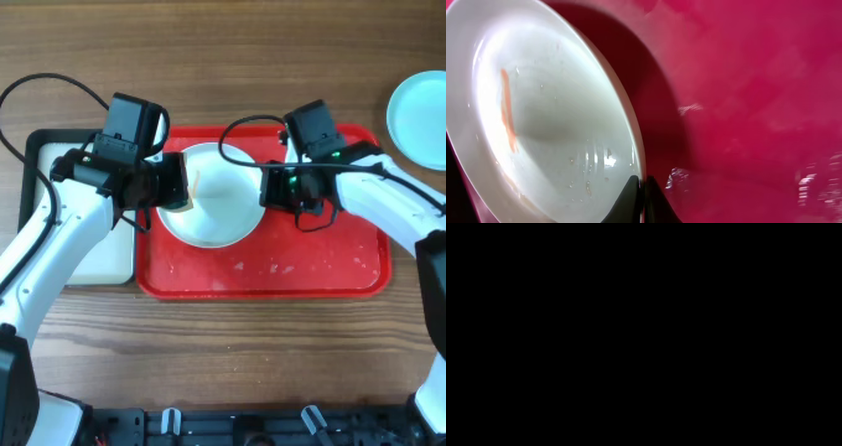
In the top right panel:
> Find how much the plate at column 551, row 111 is above or below the end effector axis, per the wrist camera. Reply in plain English.
A correction of 18 mm up.
> Q: lateral offset of the plate at column 551, row 111 from the end effector's fingertips. Reply in plain English.
Estimate: 57 mm left.
> How far ahead of the fingertips, along the gripper's axis, is the plate at column 551, row 111? Reply in plain English.
Approximately 42 mm.
